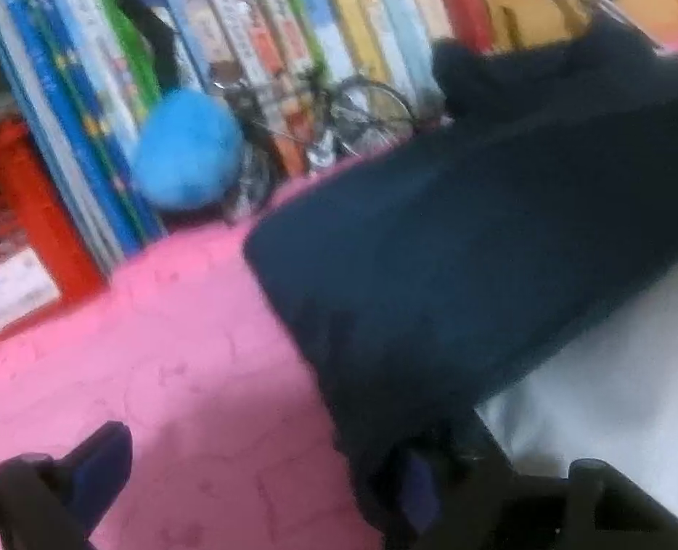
The estimated depth of the spot at pixel <5, 189> from the camera is 12.0 inches.
The estimated depth of the spot at pixel <55, 247> from the camera is 13.0 inches.
The estimated depth of the spot at pixel <209, 228> from the camera is 14.5 inches.
The estimated depth of the spot at pixel <266, 87> from the camera is 15.2 inches.
The estimated depth of the spot at pixel <634, 51> from the camera is 13.1 inches.
The estimated depth of the spot at pixel <646, 310> from the camera is 6.7 inches.
